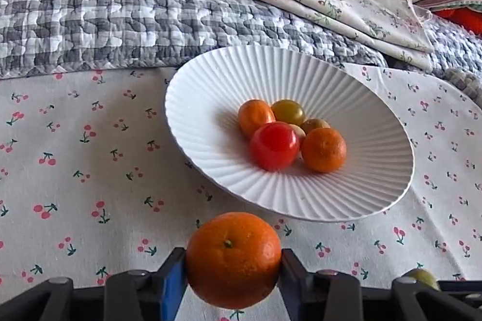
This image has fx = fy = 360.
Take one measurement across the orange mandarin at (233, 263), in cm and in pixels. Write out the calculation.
Physical size ≈ 3.9 cm
Opposite edges: (233, 212), (233, 309)
Size in pixels = 309 - 212 = 97 px
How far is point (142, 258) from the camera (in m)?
0.22
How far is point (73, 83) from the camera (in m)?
0.32
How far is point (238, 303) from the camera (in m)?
0.13
